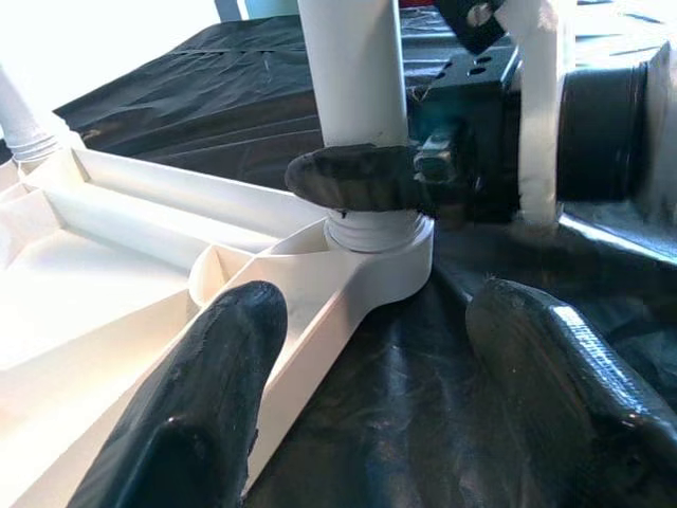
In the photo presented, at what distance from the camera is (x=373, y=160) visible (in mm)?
171

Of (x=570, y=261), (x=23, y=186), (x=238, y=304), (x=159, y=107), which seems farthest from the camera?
(x=159, y=107)

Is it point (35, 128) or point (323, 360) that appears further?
point (35, 128)

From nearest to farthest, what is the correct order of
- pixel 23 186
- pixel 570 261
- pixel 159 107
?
pixel 570 261 → pixel 23 186 → pixel 159 107

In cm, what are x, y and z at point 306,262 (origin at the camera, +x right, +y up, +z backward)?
(-1.8, -0.4, -21.0)

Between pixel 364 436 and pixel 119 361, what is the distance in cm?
11.4

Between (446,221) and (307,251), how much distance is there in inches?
3.08

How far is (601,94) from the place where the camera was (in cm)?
13.0

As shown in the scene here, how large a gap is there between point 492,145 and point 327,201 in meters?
0.073

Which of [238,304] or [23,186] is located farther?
[23,186]

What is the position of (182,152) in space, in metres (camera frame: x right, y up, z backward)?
(-0.144, 0.092, -0.388)

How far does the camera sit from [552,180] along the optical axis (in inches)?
5.49

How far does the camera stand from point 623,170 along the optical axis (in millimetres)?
135

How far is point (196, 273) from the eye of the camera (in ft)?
0.692

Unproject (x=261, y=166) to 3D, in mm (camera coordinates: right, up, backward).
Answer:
(-65, 70, -346)

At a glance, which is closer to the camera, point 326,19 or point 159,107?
point 326,19

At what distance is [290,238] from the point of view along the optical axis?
218 mm

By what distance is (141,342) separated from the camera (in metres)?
0.198

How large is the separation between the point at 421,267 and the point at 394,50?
100 millimetres

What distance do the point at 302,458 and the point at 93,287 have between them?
0.168m

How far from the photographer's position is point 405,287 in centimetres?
21.8

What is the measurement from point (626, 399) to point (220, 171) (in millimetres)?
334

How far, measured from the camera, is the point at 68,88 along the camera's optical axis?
0.548 meters
